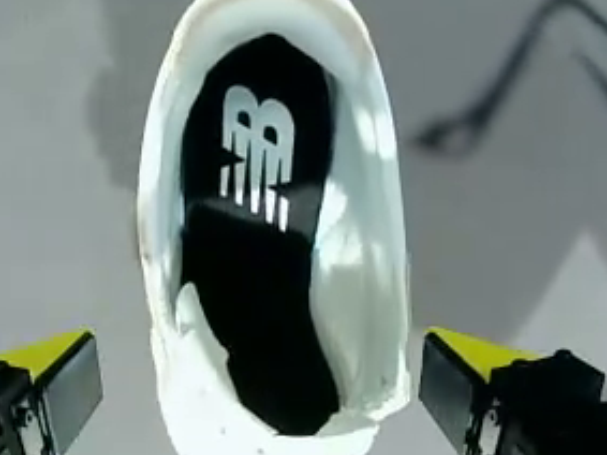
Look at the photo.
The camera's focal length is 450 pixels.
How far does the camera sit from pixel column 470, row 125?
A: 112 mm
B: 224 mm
B
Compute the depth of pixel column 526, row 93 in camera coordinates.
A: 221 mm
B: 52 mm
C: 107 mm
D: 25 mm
A
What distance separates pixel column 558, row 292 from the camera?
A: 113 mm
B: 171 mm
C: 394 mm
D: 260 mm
D
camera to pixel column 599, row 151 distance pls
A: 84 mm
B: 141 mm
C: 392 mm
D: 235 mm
D
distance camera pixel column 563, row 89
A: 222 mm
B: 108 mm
A
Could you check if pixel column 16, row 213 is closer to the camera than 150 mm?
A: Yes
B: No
B
